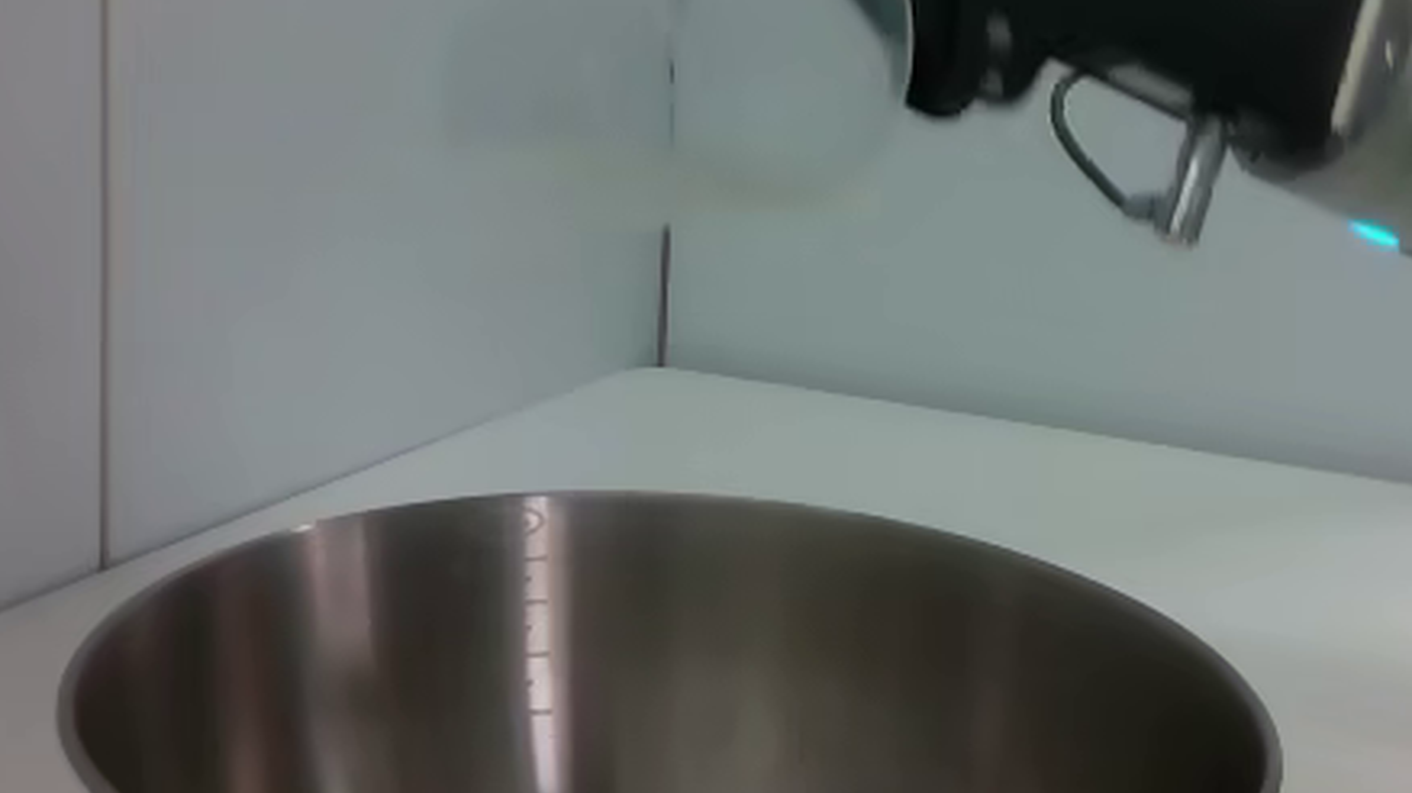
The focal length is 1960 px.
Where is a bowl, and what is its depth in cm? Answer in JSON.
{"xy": [662, 759], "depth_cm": 47.1}
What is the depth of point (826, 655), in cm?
47.4
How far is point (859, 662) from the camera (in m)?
0.470
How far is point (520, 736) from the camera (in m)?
0.464
